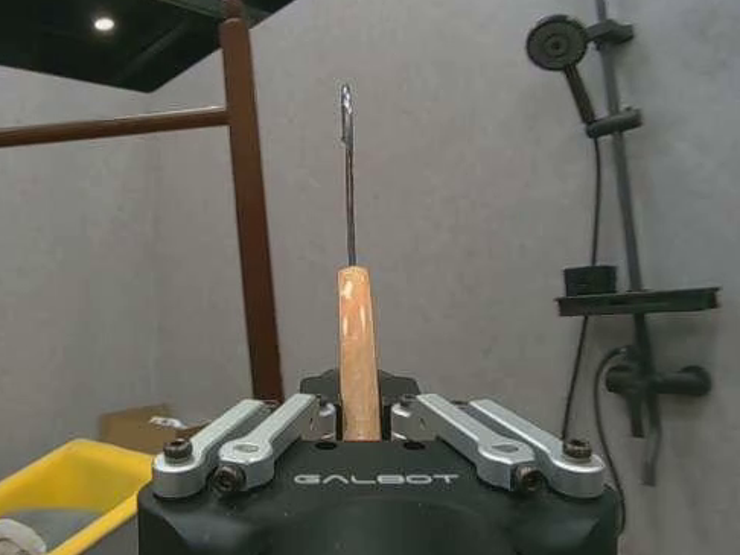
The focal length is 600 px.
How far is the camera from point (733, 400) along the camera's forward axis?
1.191 m

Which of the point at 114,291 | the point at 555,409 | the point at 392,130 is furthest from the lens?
the point at 114,291

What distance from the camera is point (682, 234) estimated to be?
1.233 metres

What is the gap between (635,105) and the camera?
1281mm

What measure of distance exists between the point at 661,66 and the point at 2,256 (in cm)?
223.9

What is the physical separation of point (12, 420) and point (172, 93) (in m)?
1.465

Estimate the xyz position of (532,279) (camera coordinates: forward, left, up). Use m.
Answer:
(1.454, -0.383, -0.002)

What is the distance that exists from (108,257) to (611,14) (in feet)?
6.822

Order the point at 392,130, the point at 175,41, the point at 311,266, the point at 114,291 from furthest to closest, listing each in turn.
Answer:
the point at 175,41
the point at 114,291
the point at 311,266
the point at 392,130

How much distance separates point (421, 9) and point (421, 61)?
14.4 centimetres

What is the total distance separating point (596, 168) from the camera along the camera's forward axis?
1.318 meters

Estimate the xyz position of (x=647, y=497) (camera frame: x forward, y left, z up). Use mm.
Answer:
(1302, -576, -459)

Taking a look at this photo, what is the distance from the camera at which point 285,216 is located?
206.7 centimetres

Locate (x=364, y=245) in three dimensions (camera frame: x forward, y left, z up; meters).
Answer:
(1.807, 0.018, 0.098)

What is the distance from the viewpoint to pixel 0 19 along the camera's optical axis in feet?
16.223

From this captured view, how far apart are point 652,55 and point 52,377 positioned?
227.5cm

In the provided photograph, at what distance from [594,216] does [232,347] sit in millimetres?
1445

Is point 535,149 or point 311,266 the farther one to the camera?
point 311,266

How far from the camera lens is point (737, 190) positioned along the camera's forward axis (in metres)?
1.167

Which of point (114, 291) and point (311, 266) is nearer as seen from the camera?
point (311, 266)

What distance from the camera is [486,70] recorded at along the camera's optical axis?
1.508 metres

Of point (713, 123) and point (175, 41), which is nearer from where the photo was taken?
point (713, 123)

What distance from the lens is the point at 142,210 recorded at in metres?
2.609
